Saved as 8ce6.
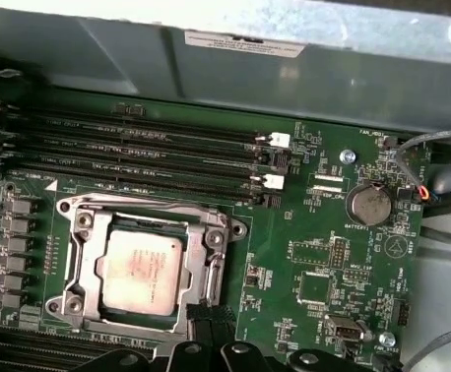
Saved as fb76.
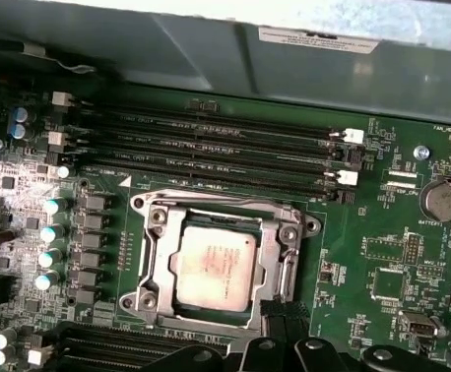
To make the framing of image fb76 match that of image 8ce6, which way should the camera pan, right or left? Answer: right
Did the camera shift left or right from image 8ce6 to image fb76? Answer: left
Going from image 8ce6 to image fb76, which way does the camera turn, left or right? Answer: left
